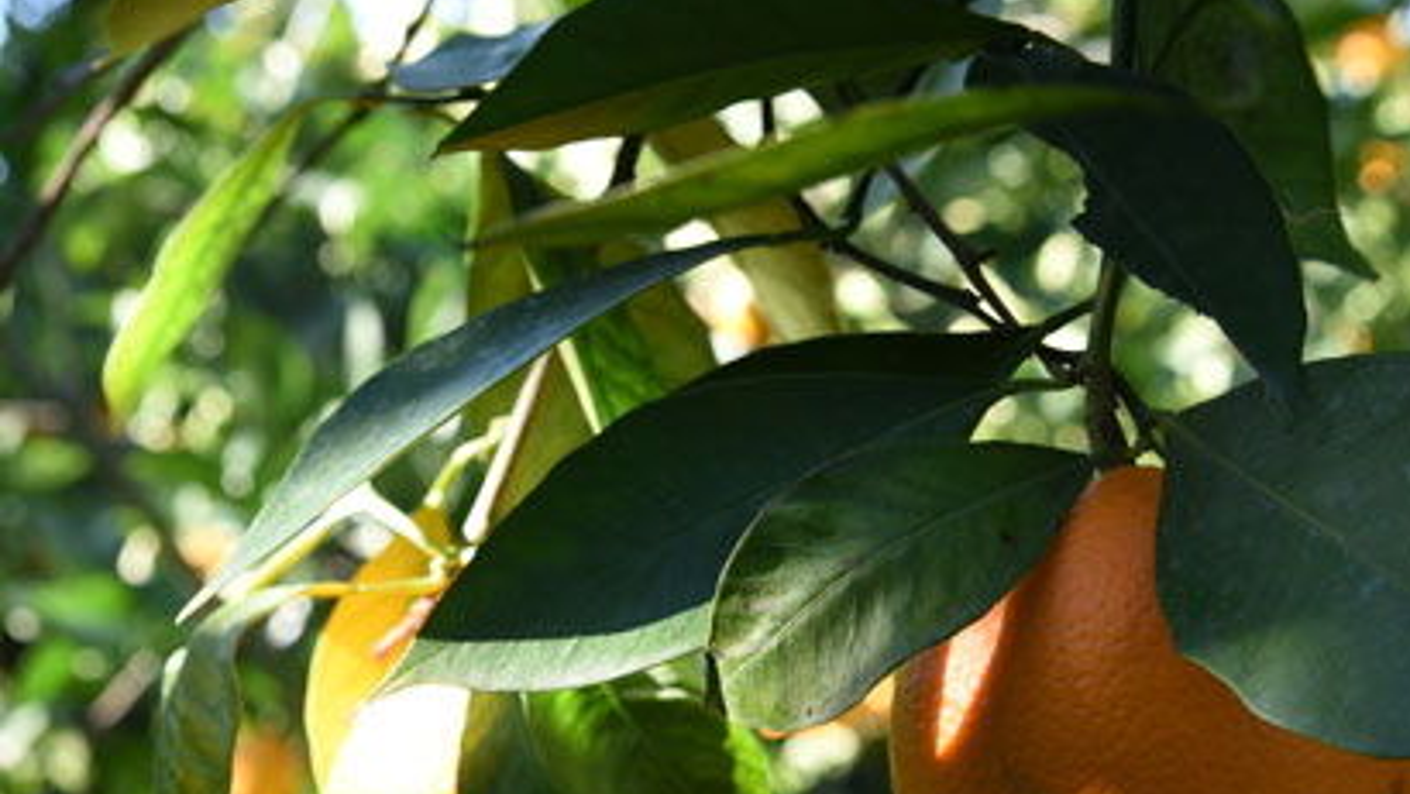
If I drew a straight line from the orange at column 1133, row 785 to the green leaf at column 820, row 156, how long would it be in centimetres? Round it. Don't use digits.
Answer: fourteen centimetres
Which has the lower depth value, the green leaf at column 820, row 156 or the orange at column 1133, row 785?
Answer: the green leaf
